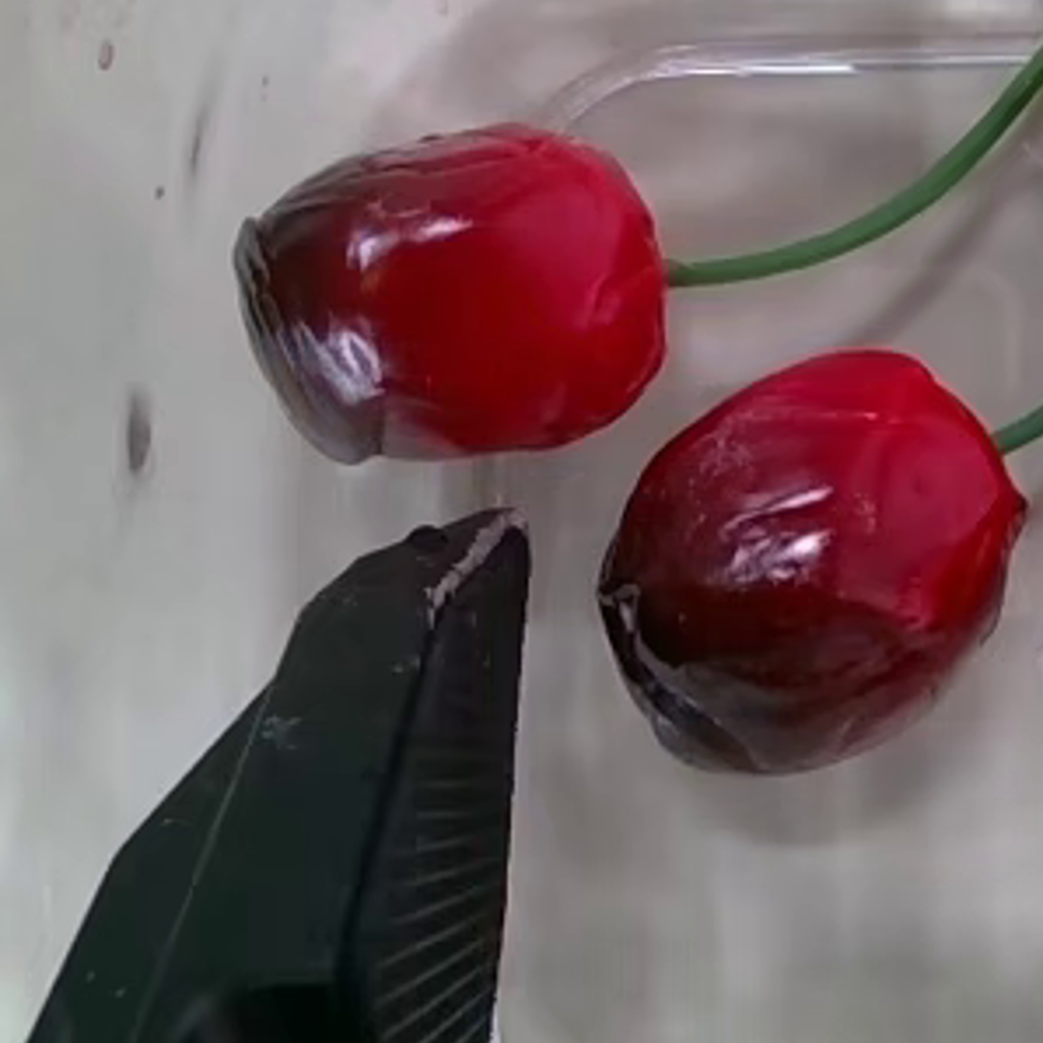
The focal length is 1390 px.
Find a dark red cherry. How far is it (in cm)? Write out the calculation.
Location: (785, 596)
Edges: (625, 675), (994, 454)
Apparent size = √((994 - 625)² + (675 - 454)²) = 430 px
Real size ≈ 2.9 cm
Distance from the camera = focal length · real size / apparent size = 1390 · 2.9 / 430 = 9.4 cm
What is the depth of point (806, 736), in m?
0.09
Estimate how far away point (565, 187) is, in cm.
9.3
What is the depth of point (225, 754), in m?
0.08
